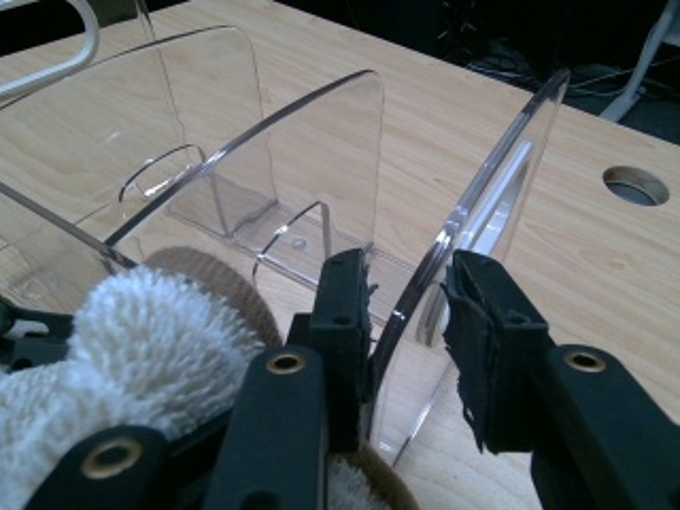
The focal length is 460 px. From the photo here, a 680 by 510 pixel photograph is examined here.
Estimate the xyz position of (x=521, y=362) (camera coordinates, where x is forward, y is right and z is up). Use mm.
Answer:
(71, 29, -17)

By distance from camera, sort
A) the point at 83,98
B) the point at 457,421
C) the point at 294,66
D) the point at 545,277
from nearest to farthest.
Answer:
the point at 457,421 → the point at 83,98 → the point at 545,277 → the point at 294,66

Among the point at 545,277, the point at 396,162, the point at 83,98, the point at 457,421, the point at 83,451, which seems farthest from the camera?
the point at 396,162

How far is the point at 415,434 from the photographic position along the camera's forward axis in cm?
21.2

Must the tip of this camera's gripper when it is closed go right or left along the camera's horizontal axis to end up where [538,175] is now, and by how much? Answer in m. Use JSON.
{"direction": "right", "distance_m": 0.138}

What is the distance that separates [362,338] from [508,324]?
2.4 centimetres

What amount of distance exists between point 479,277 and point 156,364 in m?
0.059

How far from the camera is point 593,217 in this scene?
31.5 centimetres

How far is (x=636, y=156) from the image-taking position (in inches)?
14.52

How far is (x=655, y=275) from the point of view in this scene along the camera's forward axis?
279 millimetres

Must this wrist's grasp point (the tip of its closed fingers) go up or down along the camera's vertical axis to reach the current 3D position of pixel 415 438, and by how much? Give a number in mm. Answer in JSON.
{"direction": "down", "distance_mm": 78}

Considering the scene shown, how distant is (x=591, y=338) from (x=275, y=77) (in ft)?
1.184

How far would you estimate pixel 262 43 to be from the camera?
507 mm

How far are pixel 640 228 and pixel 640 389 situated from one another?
30.5cm

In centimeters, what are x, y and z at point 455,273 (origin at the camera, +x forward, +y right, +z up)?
(9.8, 2.5, -0.4)

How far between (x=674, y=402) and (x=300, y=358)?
23.8cm

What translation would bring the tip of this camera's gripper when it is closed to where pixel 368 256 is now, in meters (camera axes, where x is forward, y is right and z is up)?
(0.179, 0.002, 0.006)

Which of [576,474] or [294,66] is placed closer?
[576,474]

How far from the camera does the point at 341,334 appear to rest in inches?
2.91

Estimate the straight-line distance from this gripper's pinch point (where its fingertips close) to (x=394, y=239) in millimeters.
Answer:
191

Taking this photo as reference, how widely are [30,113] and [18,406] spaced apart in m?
0.205

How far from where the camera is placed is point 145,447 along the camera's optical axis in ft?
0.185

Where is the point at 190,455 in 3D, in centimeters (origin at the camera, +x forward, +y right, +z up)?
(6.2, -2.0, -2.6)

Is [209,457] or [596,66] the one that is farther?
[596,66]

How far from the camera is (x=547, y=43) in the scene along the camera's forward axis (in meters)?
1.558

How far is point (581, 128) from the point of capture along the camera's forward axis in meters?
0.397

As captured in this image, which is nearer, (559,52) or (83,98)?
(83,98)
